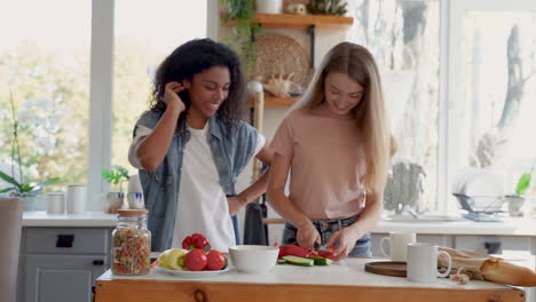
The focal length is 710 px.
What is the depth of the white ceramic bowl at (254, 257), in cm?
158.8
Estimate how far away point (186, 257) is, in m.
1.56
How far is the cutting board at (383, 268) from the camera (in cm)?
166.2
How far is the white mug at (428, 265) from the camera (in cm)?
154.9
